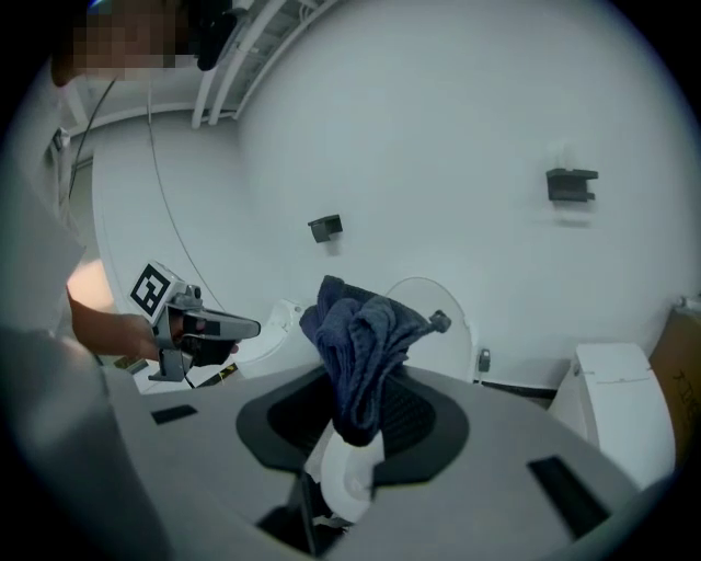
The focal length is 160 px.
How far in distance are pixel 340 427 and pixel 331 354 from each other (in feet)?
0.167

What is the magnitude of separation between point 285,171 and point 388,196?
2.783 feet

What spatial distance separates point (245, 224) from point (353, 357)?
6.287ft

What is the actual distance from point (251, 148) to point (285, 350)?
183.3 centimetres

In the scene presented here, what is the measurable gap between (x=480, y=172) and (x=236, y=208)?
1955 millimetres

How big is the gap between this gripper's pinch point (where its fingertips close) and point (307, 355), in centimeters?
119.5

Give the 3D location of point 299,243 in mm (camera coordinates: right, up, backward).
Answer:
(-425, 294, -1236)

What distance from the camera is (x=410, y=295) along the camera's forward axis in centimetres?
49.5

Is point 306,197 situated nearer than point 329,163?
No

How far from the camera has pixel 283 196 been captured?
1.153 m

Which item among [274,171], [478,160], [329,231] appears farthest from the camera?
[274,171]

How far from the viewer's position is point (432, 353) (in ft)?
1.621

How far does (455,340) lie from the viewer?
1.438 ft

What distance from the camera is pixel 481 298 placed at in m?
0.623

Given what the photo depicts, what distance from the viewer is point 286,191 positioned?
3.635 ft

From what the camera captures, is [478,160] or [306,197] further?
[306,197]

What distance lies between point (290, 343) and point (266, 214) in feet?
3.833

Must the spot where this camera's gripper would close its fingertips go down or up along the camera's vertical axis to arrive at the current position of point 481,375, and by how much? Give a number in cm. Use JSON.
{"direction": "down", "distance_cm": 47.7}

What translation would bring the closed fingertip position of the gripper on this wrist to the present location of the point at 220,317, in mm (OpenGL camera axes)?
(-176, 4, -82)

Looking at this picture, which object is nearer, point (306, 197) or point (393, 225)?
point (393, 225)

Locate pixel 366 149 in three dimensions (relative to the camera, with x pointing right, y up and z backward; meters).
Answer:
(0.059, 0.633, -0.668)

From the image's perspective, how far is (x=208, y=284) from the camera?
1266 millimetres

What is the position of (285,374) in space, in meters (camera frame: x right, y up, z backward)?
(-0.038, -0.051, -0.081)

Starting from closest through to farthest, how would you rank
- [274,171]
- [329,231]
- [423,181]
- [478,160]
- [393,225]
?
[478,160] → [423,181] → [393,225] → [329,231] → [274,171]

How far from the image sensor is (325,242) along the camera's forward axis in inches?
42.08

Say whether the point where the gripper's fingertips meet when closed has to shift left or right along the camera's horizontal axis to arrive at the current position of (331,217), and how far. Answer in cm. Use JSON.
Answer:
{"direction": "left", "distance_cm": 12.0}

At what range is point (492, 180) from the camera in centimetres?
43.9
